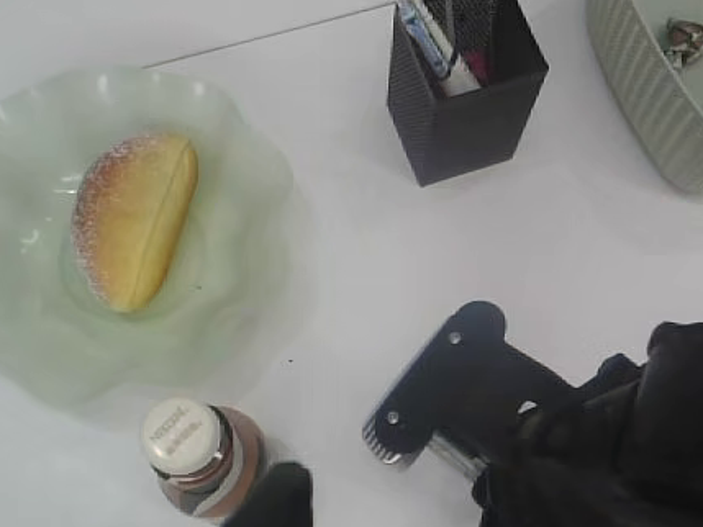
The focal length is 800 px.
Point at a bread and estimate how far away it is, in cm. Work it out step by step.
Location: (138, 190)
Edges: (100, 298), (155, 134)
Apparent span = sqrt((155 - 100)^2 + (298 - 134)^2) = 173 px
Real span: about 10.7 cm
Distance = focal length * real span / apparent span = 800 * 10.7 / 173 = 49.5 cm
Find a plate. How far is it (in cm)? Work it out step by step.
Location: (13, 305)
Edges: (81, 71), (133, 381)
Apparent span = sqrt((133 - 81)^2 + (381 - 71)^2) = 314 px
Real span: about 20.2 cm
Distance = focal length * real span / apparent span = 800 * 20.2 / 314 = 51.5 cm
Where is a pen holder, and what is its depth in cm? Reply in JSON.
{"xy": [454, 136], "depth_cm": 50.5}
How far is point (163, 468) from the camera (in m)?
0.34
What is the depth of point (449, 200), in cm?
56.2
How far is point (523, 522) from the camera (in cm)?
11.1
